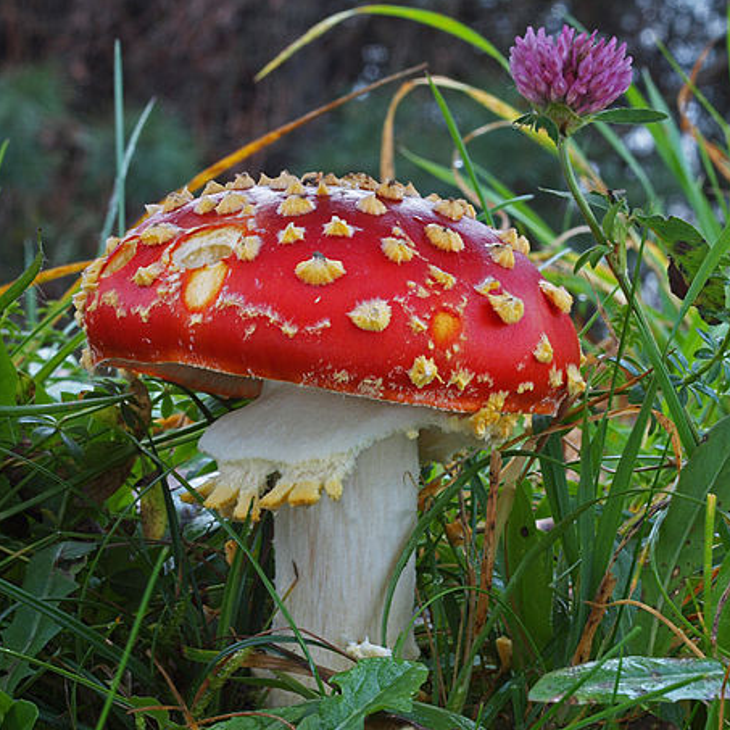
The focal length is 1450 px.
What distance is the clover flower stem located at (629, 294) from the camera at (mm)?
297
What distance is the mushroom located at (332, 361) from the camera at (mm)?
289
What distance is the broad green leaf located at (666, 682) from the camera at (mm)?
278
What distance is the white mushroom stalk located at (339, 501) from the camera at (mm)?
329
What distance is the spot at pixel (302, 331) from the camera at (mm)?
289
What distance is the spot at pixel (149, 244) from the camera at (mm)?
309
